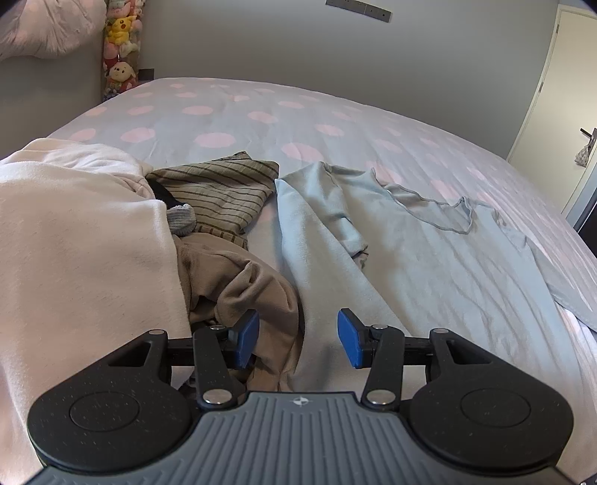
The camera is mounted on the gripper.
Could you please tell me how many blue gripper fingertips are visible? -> Two
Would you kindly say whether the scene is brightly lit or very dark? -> Fairly bright, with soft light
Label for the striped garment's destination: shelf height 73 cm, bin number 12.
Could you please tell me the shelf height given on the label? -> The shelf height on the label is 73 cm.
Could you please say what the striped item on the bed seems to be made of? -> It seems to be made of soft fabric.
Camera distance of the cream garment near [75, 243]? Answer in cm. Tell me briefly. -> Maybe 10.9 cm.
